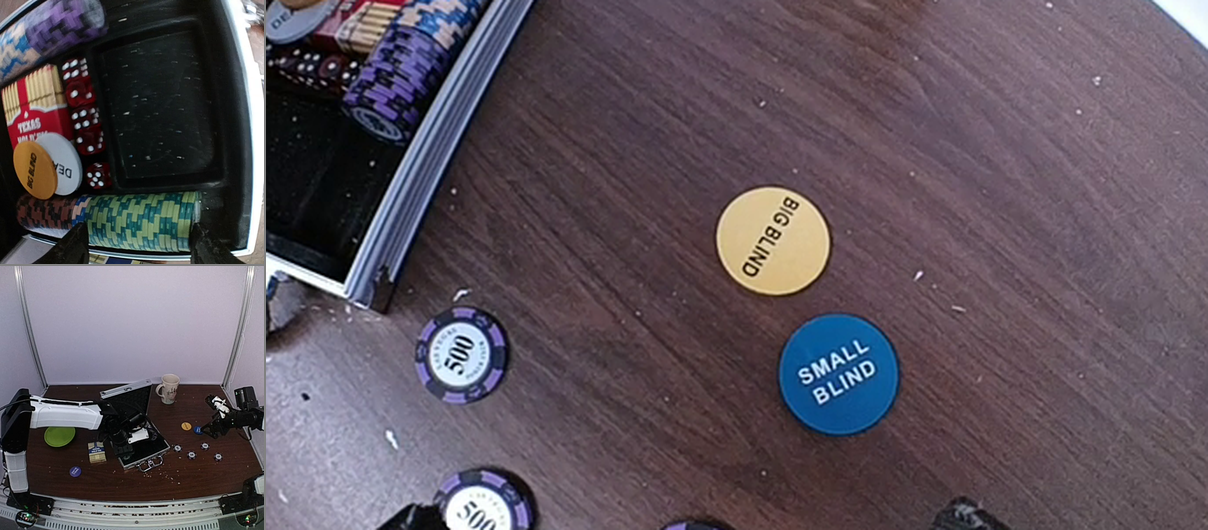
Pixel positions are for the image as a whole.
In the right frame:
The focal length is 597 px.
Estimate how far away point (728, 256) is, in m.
0.242
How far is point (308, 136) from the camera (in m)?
0.264
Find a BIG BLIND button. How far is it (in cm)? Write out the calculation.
Location: (773, 239)
Endpoints: (715, 241), (829, 241)
Apparent span = 829 - 715 = 114 px
Physical span: about 4.8 cm
Distance = focal length * physical span / apparent span = 597 * 4.8 / 114 = 25.1 cm
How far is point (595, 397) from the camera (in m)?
0.223
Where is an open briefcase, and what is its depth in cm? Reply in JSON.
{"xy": [461, 90], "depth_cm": 25.0}
